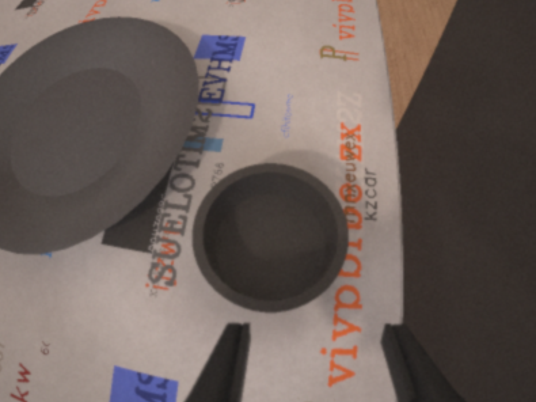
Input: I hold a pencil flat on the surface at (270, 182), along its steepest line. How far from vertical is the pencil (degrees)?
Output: 7 deg.
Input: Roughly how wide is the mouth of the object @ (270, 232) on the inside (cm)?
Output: 5 cm.
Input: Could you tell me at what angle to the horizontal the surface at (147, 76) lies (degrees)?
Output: 27 deg.
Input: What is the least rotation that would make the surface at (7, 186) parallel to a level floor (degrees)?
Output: 28 deg.
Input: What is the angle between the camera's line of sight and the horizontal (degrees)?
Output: 67 deg.
